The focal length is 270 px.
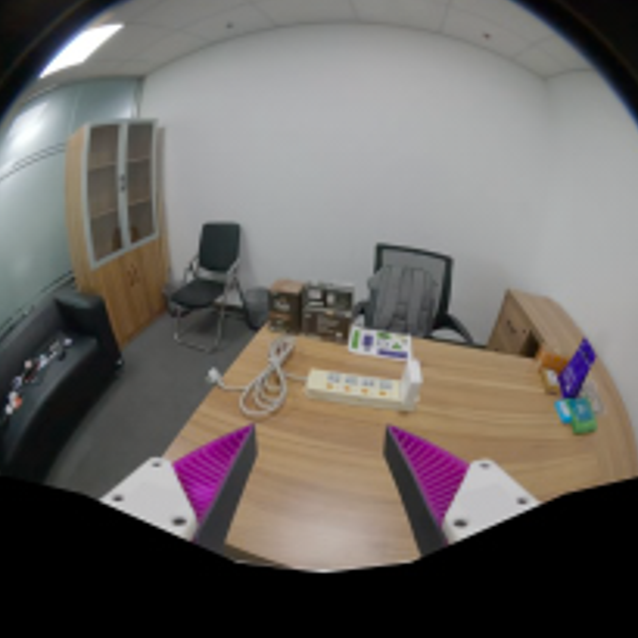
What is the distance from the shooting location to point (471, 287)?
1774 millimetres

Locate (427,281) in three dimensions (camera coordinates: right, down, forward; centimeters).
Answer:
(51.7, -18.0, 121.7)

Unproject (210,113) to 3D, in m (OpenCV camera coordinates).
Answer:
(-0.846, -1.590, 1.502)

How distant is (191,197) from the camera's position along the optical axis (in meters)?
1.900

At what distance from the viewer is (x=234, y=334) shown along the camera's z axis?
2091 mm

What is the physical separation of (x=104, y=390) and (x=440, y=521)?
2.053 m

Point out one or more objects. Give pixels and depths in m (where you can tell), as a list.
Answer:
- black office chair (415, 287): 1.197 m
- dark sofa (38, 371)
- wooden cabinet (119, 213): 1.461 m
- charger (412, 384): 0.527 m
- pale cable (275, 384)
- wooden bench (325, 452): 0.490 m

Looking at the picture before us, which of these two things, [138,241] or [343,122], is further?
[138,241]

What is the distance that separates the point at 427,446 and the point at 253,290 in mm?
2191

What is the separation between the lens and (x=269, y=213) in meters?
1.851

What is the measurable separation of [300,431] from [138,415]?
4.351 feet

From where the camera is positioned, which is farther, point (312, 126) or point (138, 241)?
point (138, 241)

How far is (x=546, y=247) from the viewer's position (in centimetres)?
143.9

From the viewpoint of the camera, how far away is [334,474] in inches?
17.58

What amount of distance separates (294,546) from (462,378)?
0.616m

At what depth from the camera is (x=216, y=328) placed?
7.049 ft

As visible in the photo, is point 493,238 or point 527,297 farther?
point 493,238

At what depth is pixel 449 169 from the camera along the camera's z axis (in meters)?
1.419
